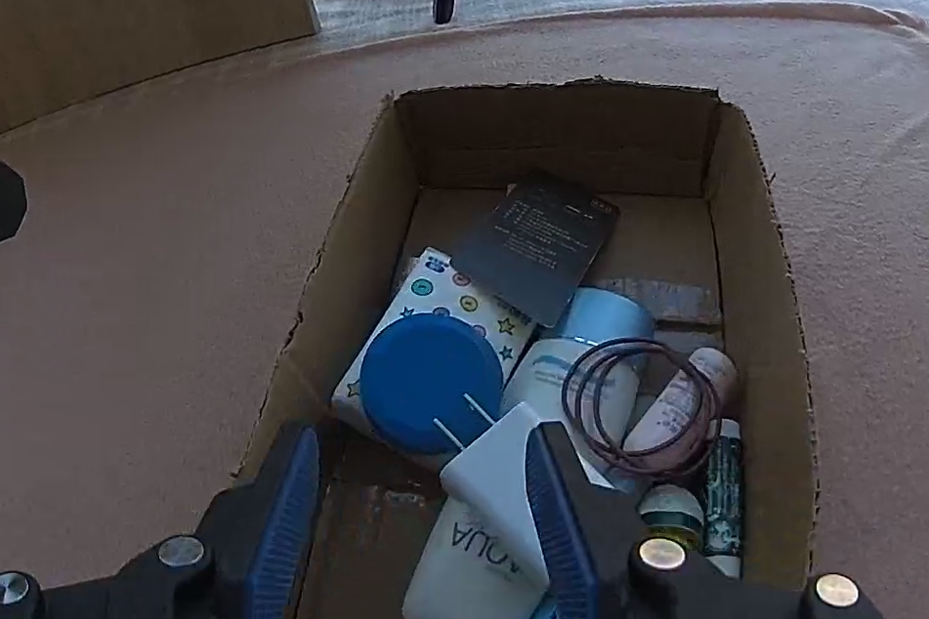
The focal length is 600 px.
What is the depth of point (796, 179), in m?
0.283
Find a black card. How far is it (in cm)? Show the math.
Position in the image: (532, 251)
Opposite edges: (492, 211), (587, 271)
Size in pixels = √((587 − 492)² + (271 − 211)²) = 112 px
True size ≈ 5.0 cm
Distance from the camera = focal length × true size ÷ size in pixels = 600 × 5.0 ÷ 112 = 26.8 cm
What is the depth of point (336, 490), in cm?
23.1
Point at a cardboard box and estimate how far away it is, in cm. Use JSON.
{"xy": [673, 153], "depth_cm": 27.1}
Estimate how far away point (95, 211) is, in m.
0.404
